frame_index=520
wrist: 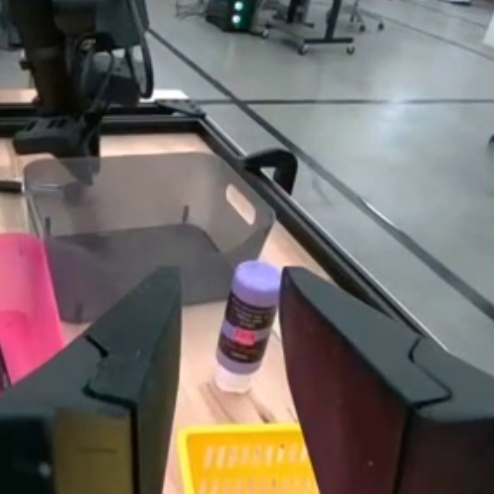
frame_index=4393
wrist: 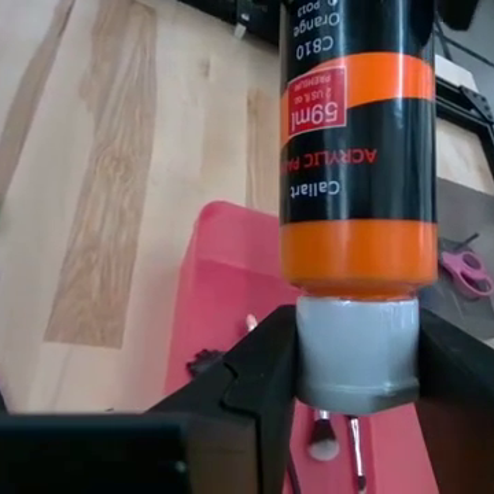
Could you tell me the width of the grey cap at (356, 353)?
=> 2.3 cm
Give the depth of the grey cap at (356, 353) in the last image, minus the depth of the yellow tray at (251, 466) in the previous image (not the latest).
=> -23.7 cm
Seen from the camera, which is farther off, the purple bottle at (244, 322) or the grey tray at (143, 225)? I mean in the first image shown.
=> the grey tray
